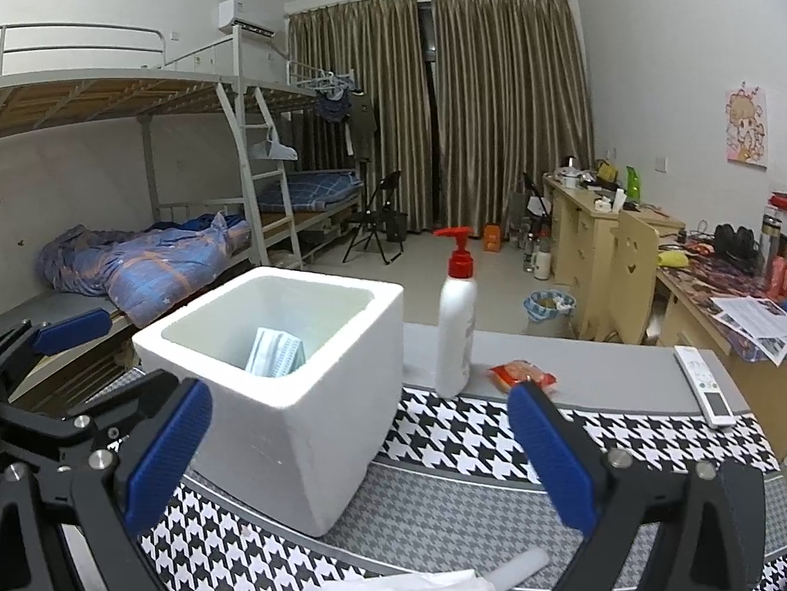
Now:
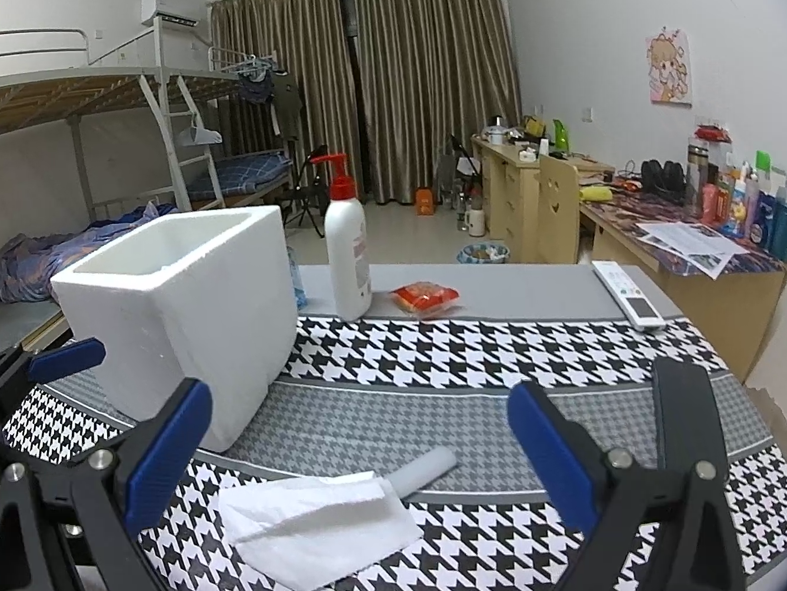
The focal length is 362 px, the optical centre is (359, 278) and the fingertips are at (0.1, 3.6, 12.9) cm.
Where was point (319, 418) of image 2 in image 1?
[419, 508]
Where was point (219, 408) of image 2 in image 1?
[326, 502]
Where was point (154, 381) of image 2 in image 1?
[260, 474]
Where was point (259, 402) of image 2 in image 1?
[357, 485]
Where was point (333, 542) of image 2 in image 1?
out of view
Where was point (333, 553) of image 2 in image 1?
out of view
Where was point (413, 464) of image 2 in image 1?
[510, 564]
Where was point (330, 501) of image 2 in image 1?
out of view
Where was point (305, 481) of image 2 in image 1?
[411, 579]
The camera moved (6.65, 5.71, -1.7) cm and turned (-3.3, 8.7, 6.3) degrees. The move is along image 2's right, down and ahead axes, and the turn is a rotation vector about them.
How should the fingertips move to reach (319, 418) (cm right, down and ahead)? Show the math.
Same point in image 1: (419, 508)
Lens distortion: too large to triangulate
Estimated depth ≈ 29.8 cm
Right of the camera ≈ -3.5 cm
Down from the camera ≈ 12.3 cm
Offset = (right, down, depth) − fingertips = (-3.5, 12.3, 29.8) − (0.1, 3.6, 12.9) = (-3.6, 8.7, 16.9) cm
Would the fingertips close on that exact spot? no
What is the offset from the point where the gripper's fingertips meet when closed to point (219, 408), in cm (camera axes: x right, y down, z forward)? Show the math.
Same point in image 1: (326, 502)
Lens distortion: too large to triangulate
Estimated depth ≈ 25.2 cm
Right of the camera ≈ -10.9 cm
Down from the camera ≈ 10.0 cm
Offset = (right, down, depth) − fingertips = (-10.9, 10.0, 25.2) − (0.1, 3.6, 12.9) = (-11.0, 6.4, 12.3) cm
Would the fingertips close on that exact spot? no
